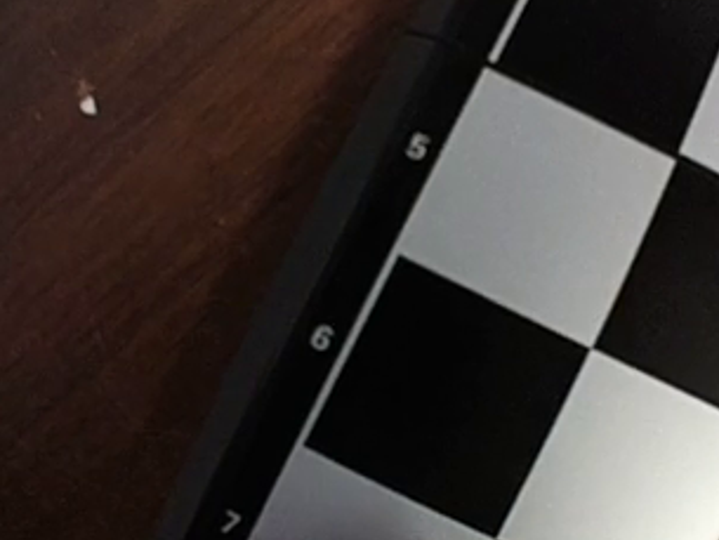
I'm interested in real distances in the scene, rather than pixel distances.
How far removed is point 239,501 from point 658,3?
101 mm

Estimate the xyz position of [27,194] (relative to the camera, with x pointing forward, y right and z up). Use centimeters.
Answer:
(14.0, -6.3, 1.4)

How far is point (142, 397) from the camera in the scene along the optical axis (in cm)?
13.5

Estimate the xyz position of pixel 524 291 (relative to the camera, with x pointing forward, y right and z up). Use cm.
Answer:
(11.4, 2.4, -0.3)

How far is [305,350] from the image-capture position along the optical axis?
0.116 m

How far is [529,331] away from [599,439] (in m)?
0.019

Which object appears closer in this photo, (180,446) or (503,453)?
(503,453)

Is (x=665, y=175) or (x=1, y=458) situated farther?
(x=1, y=458)

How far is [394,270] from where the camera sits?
0.116 m

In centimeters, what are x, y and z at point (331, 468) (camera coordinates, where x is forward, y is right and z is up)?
(11.5, -0.4, -2.9)

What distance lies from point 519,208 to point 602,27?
0.032 metres

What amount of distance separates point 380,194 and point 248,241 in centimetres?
2.9

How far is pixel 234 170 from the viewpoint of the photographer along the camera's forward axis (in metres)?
0.137

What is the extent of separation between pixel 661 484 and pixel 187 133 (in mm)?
98

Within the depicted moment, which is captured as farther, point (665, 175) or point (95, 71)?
point (95, 71)

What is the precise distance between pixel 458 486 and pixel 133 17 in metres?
0.102

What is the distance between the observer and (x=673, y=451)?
4.31 inches

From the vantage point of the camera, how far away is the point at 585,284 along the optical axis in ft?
0.371

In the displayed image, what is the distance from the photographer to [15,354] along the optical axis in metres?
0.138

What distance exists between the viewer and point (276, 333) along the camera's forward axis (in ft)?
0.386

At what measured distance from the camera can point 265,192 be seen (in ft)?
0.445
